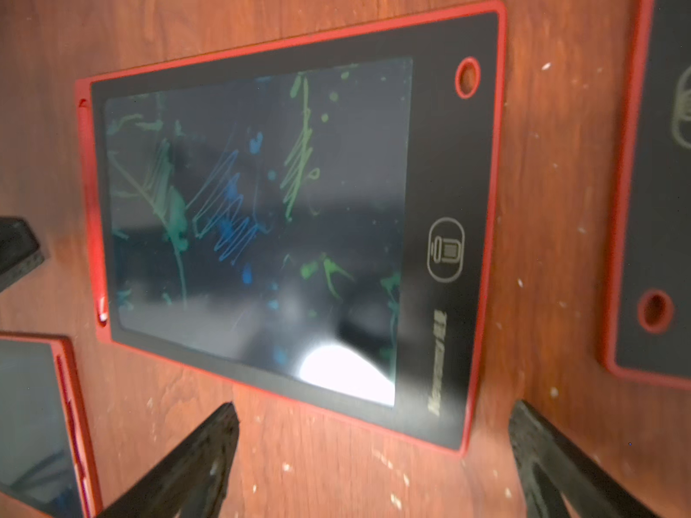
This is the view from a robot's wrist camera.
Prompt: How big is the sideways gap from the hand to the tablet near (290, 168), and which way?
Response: About 3.7 cm left, I think.

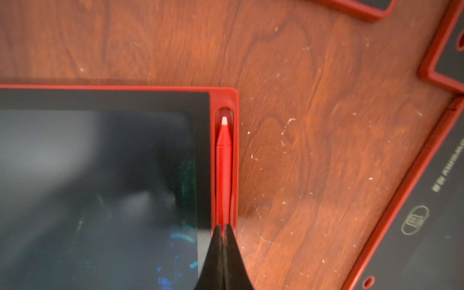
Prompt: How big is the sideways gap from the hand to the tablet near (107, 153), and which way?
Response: About 6.5 cm left, I think.

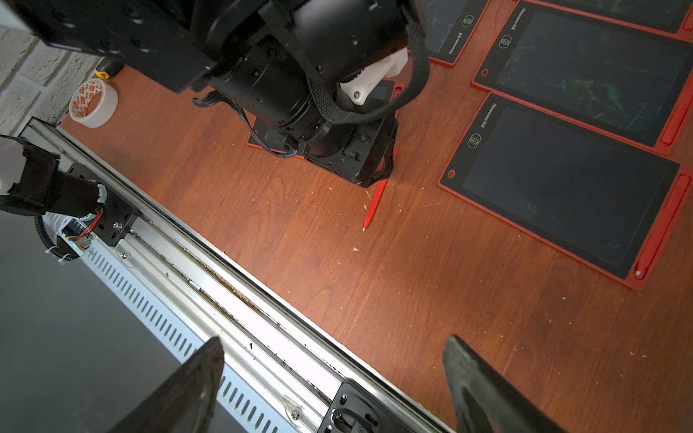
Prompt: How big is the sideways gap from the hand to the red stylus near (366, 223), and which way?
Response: About 3.6 cm right, I think.

